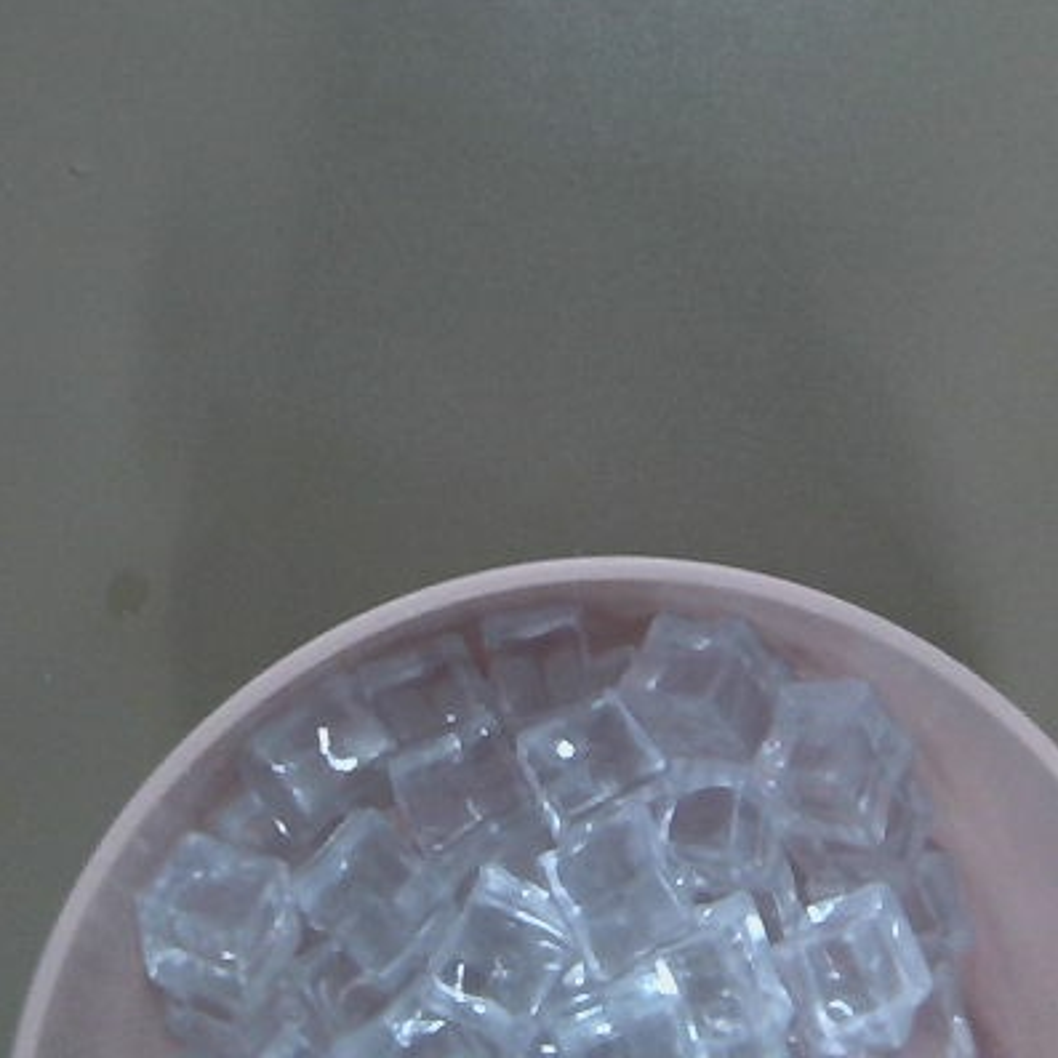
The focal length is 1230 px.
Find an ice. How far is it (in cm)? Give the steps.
Pixel: (217, 923)
Edges: (187, 1003), (243, 850)
Apparent size = sqrt((243 - 187)**2 + (1003 - 850)**2) = 163 px
Physical size ~ 3.1 cm
Depth = focal length * physical size / apparent size = 1230 * 3.1 / 163 = 23.4 cm
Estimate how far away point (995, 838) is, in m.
0.235
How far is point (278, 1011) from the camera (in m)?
0.236
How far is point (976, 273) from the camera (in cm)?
30.7
